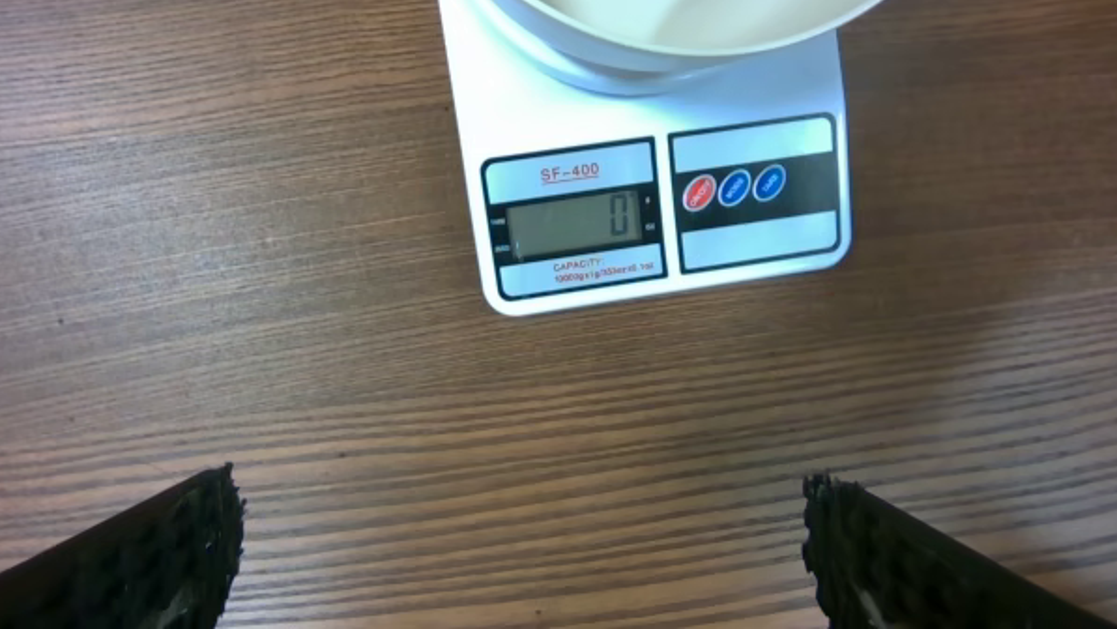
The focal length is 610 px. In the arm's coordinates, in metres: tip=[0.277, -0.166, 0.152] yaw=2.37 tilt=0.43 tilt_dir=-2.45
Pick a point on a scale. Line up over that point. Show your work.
Scale: at (657, 190)
Where the gripper would land: (513, 362)
Error right in the picture ~ 0.055 m
Error up in the picture ~ 0.070 m
Picture right, in the arm's axes = (cos(yaw), sin(yaw)) = (cos(2.37), sin(2.37)) = (-0.717, 0.697)
Picture up, in the arm's axes = (-sin(yaw), cos(yaw)) = (-0.697, -0.717)
Move = error right * picture right + error up * picture up = 0.055 * (-0.717, 0.697) + 0.070 * (-0.697, -0.717) = (-0.088, -0.012) m
New position = tip + move = (0.277, -0.166) + (-0.088, -0.012) = (0.189, -0.178) m
Length of the move = sqrt((-0.088)**2 + (-0.012)**2) = 0.089 m
Lined up to begin with (within 0.02 m)? 0.089 >= 0.02, so no
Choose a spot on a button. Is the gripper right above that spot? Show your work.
Button: at (769, 182)
Where the gripper would land: (513, 362)
Error right in the picture ~ 0.101 m
Error up in the picture ~ 0.074 m
Picture right, in the arm's axes = (cos(yaw), sin(yaw)) = (cos(2.37), sin(2.37)) = (-0.717, 0.697)
Picture up, in the arm's axes = (-sin(yaw), cos(yaw)) = (-0.697, -0.717)
Move = error right * picture right + error up * picture up = 0.101 * (-0.717, 0.697) + 0.074 * (-0.697, -0.717) = (-0.124, 0.017) m
New position = tip + move = (0.277, -0.166) + (-0.124, 0.017) = (0.153, -0.149) m
Length of the move = sqrt((-0.124)**2 + 0.017**2) = 0.125 m
Lined up (within 0.02 m)? 0.125 >= 0.02, so no
